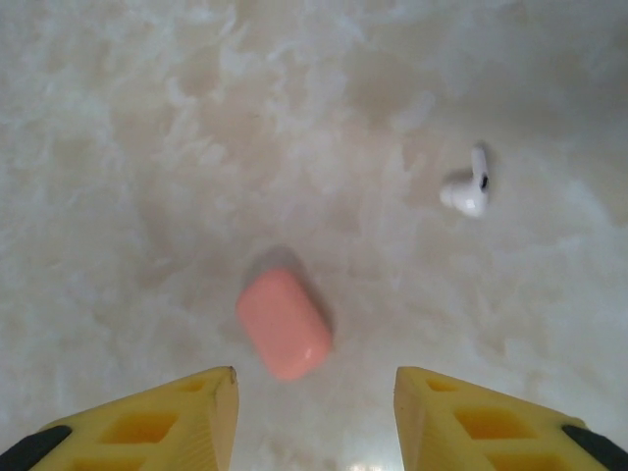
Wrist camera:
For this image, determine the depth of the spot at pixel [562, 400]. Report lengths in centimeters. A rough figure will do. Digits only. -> 17
